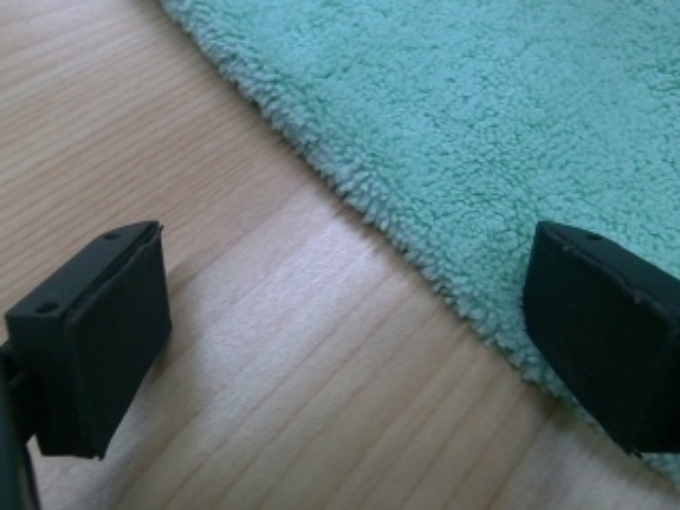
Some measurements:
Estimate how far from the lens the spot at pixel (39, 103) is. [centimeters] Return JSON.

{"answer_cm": 12.0}

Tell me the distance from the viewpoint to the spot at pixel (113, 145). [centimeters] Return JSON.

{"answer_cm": 11.7}

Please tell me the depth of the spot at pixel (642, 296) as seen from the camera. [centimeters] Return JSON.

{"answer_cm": 6.6}

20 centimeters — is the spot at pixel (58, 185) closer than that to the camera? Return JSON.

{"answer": true}

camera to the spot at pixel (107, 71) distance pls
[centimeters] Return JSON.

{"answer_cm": 12.6}

